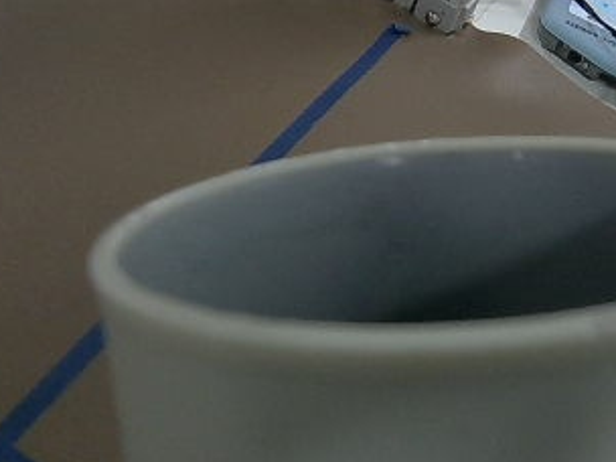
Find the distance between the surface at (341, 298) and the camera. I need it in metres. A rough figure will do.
0.15 meters

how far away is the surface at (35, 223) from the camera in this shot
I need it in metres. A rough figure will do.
0.44 meters

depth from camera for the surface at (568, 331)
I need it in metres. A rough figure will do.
0.08 meters

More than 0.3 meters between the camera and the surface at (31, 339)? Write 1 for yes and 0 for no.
1

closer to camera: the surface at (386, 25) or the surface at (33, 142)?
The surface at (33, 142)

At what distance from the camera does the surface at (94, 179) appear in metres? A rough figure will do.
0.46 meters

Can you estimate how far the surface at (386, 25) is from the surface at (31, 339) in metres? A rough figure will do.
0.31 meters

